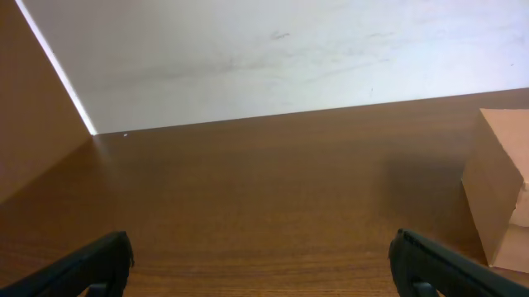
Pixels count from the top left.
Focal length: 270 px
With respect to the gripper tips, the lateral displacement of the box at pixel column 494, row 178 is twenty-two centimetres right.
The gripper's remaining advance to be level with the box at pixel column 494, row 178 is fourteen centimetres.
